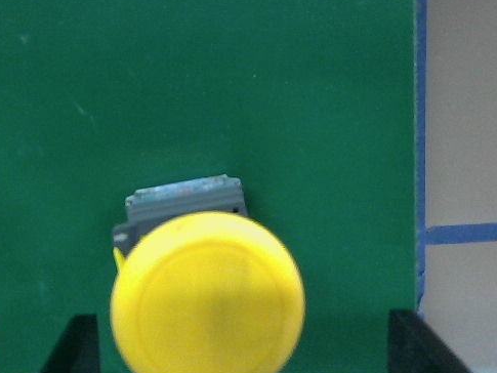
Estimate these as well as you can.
Relative to the gripper, the yellow button at (x=208, y=303) is on the left.
